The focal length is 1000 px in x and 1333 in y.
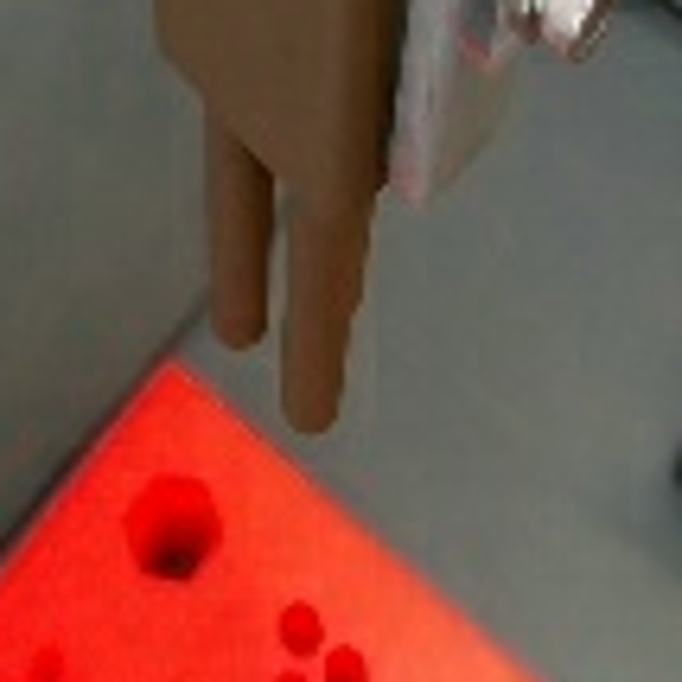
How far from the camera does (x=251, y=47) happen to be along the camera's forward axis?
5.07 inches

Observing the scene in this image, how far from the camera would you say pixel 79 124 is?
0.45 meters

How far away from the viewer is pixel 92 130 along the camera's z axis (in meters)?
0.45

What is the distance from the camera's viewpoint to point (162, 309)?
476 millimetres

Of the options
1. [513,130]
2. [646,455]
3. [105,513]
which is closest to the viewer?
[105,513]

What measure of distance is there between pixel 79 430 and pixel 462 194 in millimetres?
222

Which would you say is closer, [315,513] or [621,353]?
[315,513]

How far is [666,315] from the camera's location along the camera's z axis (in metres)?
0.51

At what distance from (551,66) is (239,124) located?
1.568ft

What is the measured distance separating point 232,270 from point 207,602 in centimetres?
20.7

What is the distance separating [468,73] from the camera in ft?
0.39

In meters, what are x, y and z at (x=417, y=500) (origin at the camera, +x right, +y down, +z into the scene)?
(0.033, 0.052, 0.453)

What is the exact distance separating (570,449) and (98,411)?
21.6cm

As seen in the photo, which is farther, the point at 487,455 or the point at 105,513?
the point at 487,455

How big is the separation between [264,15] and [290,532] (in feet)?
0.91

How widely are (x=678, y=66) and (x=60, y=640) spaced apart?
0.43 meters

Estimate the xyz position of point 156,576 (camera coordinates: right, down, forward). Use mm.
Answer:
(-77, 73, 414)

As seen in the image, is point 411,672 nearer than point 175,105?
Yes

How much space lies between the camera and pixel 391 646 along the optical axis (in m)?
0.37

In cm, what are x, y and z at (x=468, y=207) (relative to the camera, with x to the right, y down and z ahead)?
(6.7, -5.4, 53.4)

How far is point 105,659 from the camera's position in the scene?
1.181 ft

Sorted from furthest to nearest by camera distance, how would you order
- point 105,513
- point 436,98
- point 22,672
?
point 105,513 > point 22,672 > point 436,98

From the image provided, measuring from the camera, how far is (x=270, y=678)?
14.22 inches
